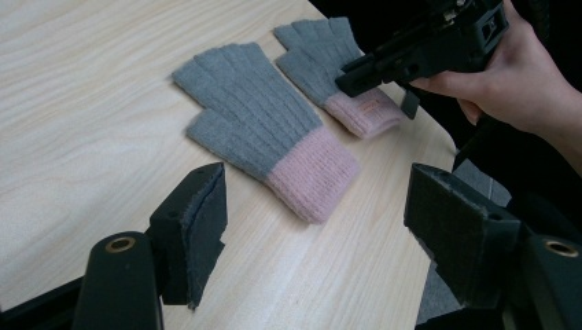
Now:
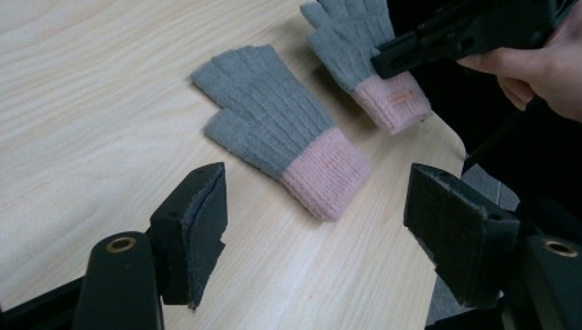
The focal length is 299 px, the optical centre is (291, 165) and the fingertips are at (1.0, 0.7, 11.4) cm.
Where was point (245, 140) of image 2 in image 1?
[228, 141]
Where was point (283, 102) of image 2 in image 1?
[268, 101]
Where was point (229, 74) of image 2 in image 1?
[212, 73]
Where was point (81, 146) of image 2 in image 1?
[53, 149]
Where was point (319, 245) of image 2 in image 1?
[305, 248]
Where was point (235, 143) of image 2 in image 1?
[218, 144]
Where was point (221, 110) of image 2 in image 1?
[204, 110]
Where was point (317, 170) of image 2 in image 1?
[303, 171]
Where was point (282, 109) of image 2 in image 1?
[267, 108]
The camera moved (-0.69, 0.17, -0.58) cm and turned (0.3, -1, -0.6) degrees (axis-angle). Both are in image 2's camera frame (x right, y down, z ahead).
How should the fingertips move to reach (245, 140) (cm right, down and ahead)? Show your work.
Same point in image 1: (228, 141)
Lens distortion: small
Corrected for the turn = (228, 141) rotated by (-0.3, 1, 0.6) degrees = (234, 142)
Parallax in x = 234 - 245 = -11 px
Pixels from centre = 234 - 291 = -57 px
Depth = (focal length × move right - pixels from centre × move ahead) / parallax = (299 × (-0.69) - (-57) × (-0.58)) / (-11) = (-206.31 - 33.06) / (-11) = -239.37 / (-11) = 21.8 cm
Right of the camera = (x - centre x) × depth / focal length = (245 - 291) × 21.8 / 299 = -3.4 cm
Down from the camera = (y - centre y) × depth / focal length = (140 - 165) × 21.8 / 299 = -1.8 cm
Offset = (right, down, depth) - fingertips = (-3.4, -1.8, 21.8) - (1.0, 0.7, 11.4) = (-4.4, -2.5, 10.4) cm
Between the fingers? no
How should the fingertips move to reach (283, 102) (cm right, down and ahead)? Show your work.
Same point in image 1: (268, 101)
Lens distortion: small
Corrected for the turn = (268, 101) rotated by (-0.3, 1, 0.6) degrees = (274, 102)
Parallax in x = 274 - 283 = -9 px, too small to triangulate
Depth ≈ 25.3 cm
Right of the camera = (x - centre x) × depth / focal length = (283 - 291) × 25.3 / 299 = -0.7 cm
Down from the camera = (y - centre y) × depth / focal length = (102 - 165) × 25.3 / 299 = -5.3 cm
Offset = (right, down, depth) - fingertips = (-0.7, -5.3, 25.3) - (1.0, 0.7, 11.4) = (-1.7, -6.0, 13.9) cm
Between the fingers? no
